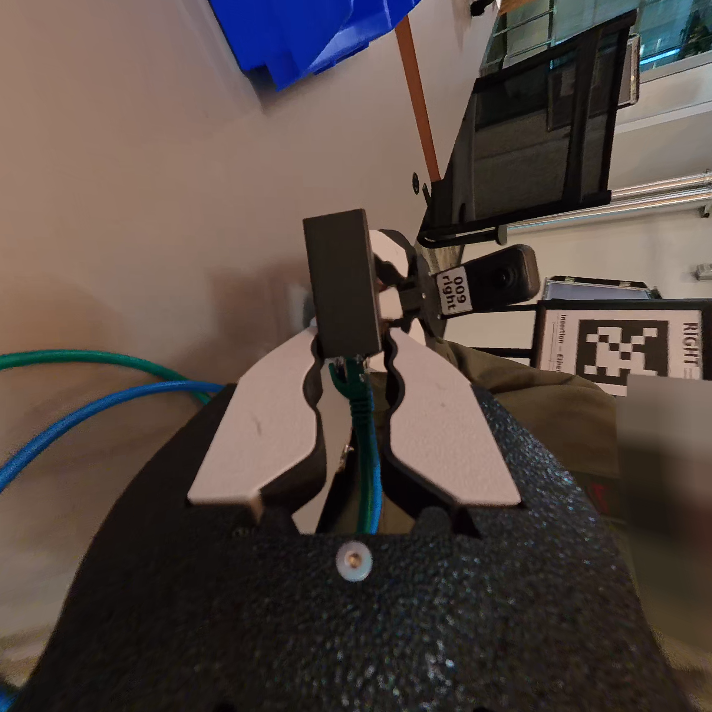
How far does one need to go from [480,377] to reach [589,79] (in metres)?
0.926

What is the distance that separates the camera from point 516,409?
0.434 meters

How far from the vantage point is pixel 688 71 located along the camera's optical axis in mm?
3138

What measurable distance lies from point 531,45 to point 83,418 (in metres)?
7.375

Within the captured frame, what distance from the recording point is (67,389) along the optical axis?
0.153 meters

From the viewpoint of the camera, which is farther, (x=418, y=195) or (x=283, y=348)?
(x=418, y=195)

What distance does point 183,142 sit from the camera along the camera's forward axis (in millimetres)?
194

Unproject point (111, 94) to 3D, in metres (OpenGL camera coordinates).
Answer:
(-0.132, 0.141, -0.161)

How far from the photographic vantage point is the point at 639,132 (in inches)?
114.22

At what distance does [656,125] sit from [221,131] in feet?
14.494

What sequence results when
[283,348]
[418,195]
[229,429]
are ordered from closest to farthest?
1. [229,429]
2. [283,348]
3. [418,195]

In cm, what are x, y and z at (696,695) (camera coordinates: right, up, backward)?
(30.3, -30.1, -26.5)

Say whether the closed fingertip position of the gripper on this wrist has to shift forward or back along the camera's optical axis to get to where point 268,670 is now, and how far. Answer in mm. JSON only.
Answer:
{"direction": "back", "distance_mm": 105}

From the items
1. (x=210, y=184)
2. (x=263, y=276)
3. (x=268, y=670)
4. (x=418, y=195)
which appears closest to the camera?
(x=268, y=670)

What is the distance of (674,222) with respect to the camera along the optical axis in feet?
9.473

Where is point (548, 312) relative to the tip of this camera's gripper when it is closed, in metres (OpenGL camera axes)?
(0.478, 0.099, -0.600)

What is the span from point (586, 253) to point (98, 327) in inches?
157.89

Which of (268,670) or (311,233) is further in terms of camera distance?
(311,233)

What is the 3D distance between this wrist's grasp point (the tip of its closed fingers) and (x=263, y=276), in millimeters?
148

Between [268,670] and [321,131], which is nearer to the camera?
[268,670]

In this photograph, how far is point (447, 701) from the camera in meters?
0.036

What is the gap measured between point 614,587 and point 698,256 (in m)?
4.038

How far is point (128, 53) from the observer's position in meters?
0.166

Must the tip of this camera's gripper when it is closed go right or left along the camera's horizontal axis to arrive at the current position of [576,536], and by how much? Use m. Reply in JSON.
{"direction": "right", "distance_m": 0.041}

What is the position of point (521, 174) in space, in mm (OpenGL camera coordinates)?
(551, 604, -994)

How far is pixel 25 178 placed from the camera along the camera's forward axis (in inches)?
5.35

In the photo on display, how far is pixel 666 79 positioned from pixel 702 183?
1.440 meters
